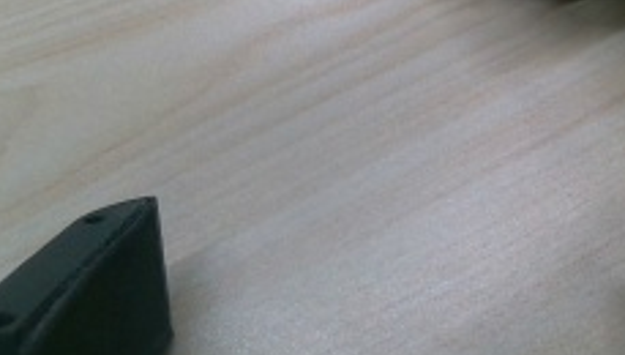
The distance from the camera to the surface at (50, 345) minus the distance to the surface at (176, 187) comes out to -2.2 inches.
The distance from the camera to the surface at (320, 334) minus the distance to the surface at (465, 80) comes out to -1.0 inches.
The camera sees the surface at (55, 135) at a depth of 4.9 inches.
